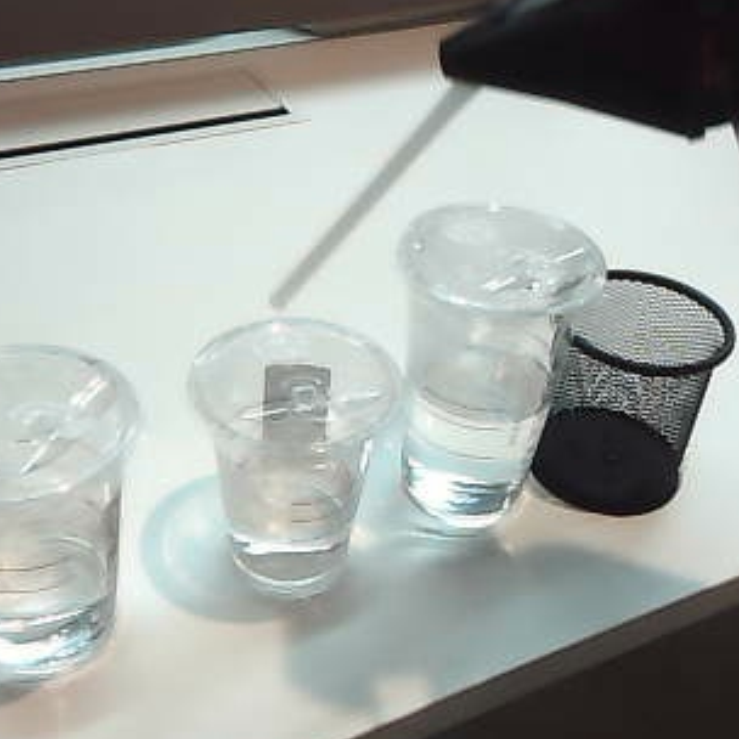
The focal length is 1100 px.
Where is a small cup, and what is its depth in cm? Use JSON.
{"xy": [292, 392], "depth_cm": 48.6}
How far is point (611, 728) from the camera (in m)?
1.346
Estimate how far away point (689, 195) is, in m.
0.879
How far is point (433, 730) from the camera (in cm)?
49.3
